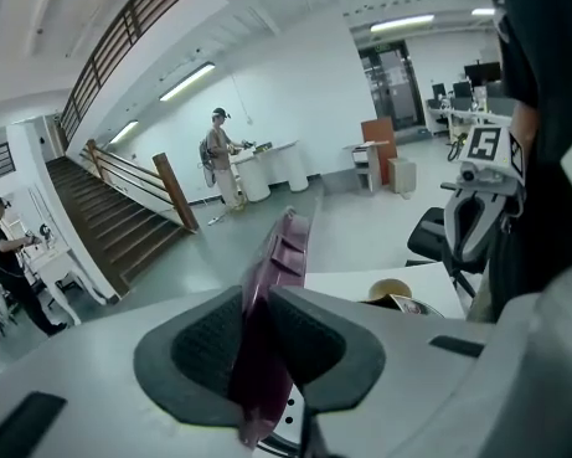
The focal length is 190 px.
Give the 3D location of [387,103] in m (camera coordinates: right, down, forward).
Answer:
(2.553, -2.834, 3.678)

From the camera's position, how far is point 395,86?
11.177ft

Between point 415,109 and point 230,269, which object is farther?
point 415,109

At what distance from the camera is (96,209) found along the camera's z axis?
2.103 meters

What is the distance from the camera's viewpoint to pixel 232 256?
188.7 centimetres

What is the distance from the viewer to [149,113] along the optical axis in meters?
2.889

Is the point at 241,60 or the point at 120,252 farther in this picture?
the point at 241,60

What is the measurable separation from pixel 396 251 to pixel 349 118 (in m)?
1.962

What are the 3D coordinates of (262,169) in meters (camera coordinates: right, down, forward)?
(-0.372, -0.978, 2.944)

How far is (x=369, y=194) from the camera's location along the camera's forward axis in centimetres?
261.2

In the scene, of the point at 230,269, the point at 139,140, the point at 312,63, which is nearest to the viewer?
the point at 230,269

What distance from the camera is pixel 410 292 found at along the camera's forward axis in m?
0.484

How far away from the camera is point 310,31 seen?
178.5cm

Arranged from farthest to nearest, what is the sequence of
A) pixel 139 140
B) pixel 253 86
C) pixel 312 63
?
pixel 139 140 > pixel 253 86 > pixel 312 63

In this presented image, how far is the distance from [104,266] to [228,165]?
2.109 meters

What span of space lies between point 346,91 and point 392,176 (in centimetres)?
136.1

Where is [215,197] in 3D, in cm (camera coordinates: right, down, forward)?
(-148.7, -63.9, 371.4)

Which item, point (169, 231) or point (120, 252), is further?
point (169, 231)

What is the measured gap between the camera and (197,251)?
6.943 ft

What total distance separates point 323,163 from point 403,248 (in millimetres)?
1829

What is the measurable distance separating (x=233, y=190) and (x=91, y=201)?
2595 millimetres

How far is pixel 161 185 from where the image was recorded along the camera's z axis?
2407 mm

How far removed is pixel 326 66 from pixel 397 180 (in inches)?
73.13
